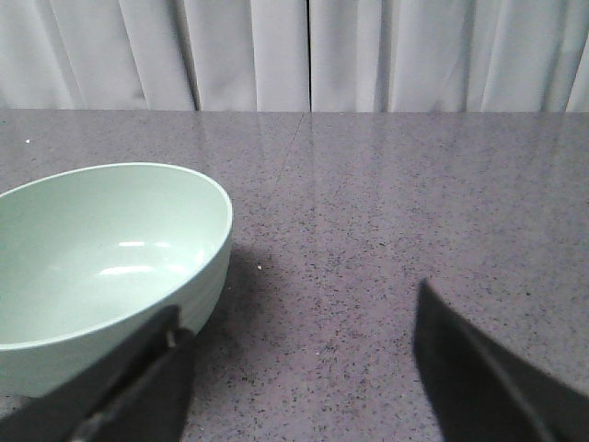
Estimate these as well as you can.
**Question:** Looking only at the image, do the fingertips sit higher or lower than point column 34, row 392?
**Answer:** Higher.

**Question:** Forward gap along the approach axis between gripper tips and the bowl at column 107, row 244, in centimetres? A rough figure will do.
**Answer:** 26cm.

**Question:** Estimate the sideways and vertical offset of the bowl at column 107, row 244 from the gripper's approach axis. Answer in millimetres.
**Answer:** 163mm to the left and 94mm down.

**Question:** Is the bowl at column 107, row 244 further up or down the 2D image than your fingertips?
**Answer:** Up.

